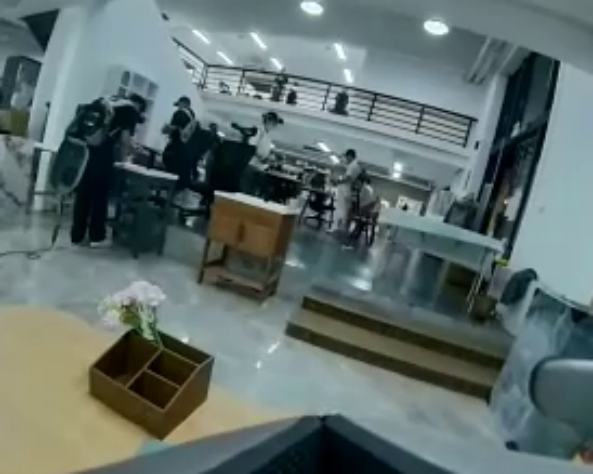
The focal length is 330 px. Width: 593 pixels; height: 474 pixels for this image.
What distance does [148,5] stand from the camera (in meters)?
3.82

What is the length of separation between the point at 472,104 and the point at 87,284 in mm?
6114

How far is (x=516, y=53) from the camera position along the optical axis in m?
4.23

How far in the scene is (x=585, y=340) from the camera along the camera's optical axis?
3.647ft

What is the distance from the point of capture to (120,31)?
3604 millimetres

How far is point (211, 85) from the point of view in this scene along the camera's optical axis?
5575mm

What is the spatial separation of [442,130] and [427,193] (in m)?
1.14

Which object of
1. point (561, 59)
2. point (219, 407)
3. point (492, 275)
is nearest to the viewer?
point (219, 407)

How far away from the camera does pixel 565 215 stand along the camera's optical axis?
7.367 ft

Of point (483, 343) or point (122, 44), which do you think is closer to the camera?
point (483, 343)

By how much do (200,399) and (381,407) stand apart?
3.966 feet

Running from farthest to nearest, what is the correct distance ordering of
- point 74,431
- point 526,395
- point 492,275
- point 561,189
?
point 492,275
point 561,189
point 526,395
point 74,431

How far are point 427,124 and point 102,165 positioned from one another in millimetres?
4966

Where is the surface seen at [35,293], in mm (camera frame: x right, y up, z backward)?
(-1551, -322, -1647)

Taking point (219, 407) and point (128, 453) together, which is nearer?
point (128, 453)

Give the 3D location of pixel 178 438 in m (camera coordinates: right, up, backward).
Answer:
(-0.221, -0.369, -0.528)

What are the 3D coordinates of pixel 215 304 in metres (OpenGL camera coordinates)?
(-0.576, -0.474, -2.254)

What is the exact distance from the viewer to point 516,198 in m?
3.90

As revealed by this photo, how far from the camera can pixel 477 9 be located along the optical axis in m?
1.98

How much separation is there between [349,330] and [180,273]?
1447 millimetres

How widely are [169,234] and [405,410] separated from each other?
2499 mm

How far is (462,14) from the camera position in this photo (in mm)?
2025
